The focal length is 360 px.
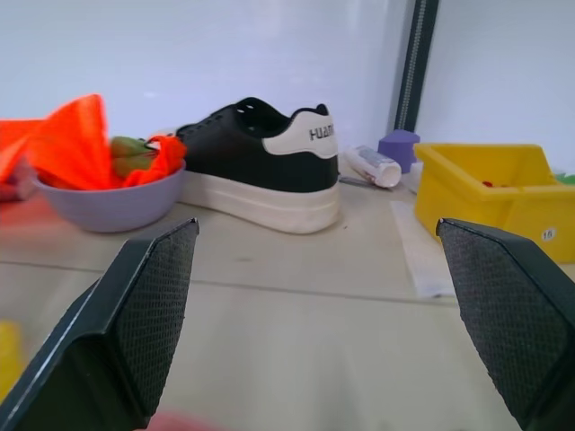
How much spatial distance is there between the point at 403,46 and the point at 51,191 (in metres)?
0.663

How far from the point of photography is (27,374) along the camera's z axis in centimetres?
5.2

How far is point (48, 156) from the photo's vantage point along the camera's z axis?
0.307 metres

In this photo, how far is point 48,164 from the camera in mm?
307

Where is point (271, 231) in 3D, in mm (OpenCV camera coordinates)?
(-12, 17, 371)

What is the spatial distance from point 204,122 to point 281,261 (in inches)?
6.71

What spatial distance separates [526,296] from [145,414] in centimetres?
7.6

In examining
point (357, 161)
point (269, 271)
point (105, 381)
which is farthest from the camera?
point (357, 161)

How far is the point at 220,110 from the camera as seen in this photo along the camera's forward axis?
0.365 meters

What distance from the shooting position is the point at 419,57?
0.651 metres

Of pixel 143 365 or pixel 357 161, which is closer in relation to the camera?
pixel 143 365

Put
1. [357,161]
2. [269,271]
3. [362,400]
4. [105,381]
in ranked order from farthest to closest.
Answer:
[357,161]
[269,271]
[362,400]
[105,381]

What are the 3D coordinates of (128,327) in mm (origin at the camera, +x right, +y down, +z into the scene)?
(-27, 20, 61)

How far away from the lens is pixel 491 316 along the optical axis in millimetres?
76

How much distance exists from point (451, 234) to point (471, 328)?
25 millimetres

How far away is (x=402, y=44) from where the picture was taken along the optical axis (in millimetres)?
692

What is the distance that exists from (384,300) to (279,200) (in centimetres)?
13.5

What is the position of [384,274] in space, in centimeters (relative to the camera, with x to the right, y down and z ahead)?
(8.8, 5.1, 30.6)

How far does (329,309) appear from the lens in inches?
10.26

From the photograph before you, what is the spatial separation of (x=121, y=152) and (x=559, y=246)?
42.1 cm

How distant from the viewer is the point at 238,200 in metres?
0.357

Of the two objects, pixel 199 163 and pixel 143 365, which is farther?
pixel 199 163

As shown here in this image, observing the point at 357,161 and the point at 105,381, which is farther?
the point at 357,161
